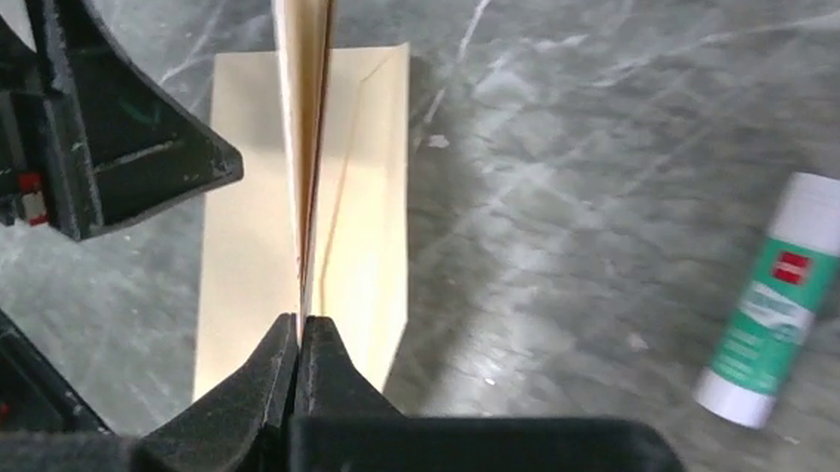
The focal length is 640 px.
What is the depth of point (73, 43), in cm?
21.2
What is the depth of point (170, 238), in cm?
37.2
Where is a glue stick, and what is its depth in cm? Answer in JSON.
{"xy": [824, 206], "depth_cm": 19.0}
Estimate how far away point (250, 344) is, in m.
0.34
